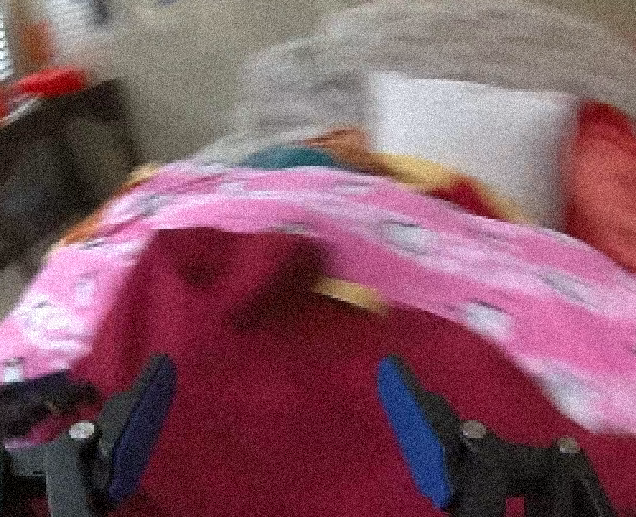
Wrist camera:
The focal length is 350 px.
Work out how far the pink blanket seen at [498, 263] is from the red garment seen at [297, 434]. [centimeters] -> approximately 26.8 cm
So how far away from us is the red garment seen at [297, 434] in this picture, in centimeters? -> approximately 20.5 cm
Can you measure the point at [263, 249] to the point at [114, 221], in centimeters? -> approximately 34.9 cm
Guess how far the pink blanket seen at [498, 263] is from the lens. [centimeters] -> approximately 34.2 cm
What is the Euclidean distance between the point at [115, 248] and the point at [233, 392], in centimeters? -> approximately 28.6 cm
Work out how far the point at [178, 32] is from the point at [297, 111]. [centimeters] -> approximately 81.9 cm
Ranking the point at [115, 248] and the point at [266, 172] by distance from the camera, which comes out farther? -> the point at [266, 172]
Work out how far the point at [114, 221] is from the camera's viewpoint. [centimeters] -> approximately 50.2 cm
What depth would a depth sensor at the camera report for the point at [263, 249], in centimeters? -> approximately 29.9 cm
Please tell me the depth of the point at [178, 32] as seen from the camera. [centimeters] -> approximately 113.5 cm
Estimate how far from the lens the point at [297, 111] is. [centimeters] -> approximately 80.7 cm
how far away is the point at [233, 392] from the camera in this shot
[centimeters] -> approximately 22.5 cm
